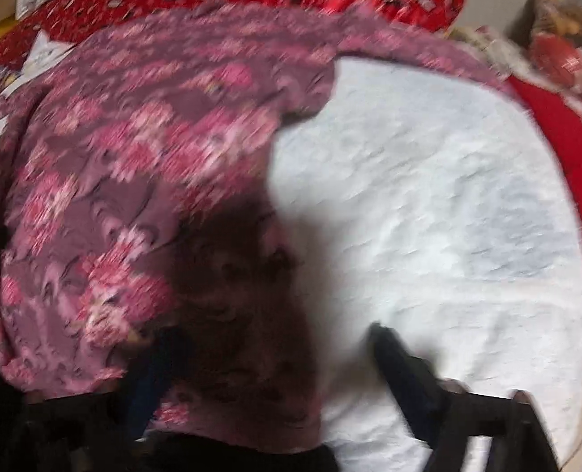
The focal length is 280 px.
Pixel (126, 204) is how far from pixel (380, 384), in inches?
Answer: Going straight from pixel (380, 384) to pixel (126, 204) covers 6.3 in.
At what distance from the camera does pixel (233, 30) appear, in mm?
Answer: The distance between the lens and pixel (233, 30) is 259 mm.
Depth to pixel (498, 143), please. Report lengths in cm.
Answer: Pixel (498, 143) appears at a camera distance of 19.2 cm.
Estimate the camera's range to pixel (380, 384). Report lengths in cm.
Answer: The camera is separated from pixel (380, 384) by 12.1 cm.
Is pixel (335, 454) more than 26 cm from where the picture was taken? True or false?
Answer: false
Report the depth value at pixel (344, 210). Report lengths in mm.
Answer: The range from the camera to pixel (344, 210) is 158 mm.
